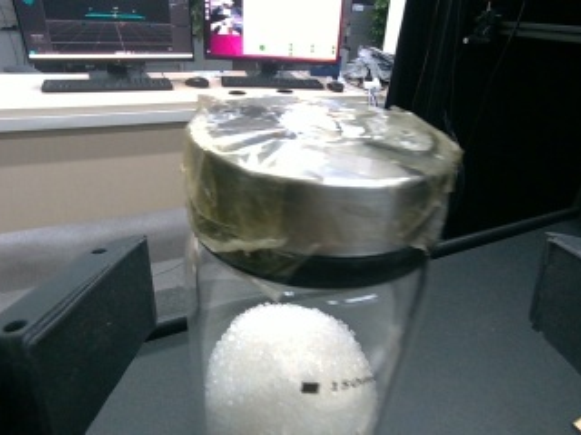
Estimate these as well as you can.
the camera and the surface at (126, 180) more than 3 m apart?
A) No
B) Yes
A) No
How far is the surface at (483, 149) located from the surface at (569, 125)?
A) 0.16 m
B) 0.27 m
B) 0.27 m
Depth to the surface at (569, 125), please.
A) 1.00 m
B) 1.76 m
A) 1.00 m
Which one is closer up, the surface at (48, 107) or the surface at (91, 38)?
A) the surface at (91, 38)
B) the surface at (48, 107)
B) the surface at (48, 107)
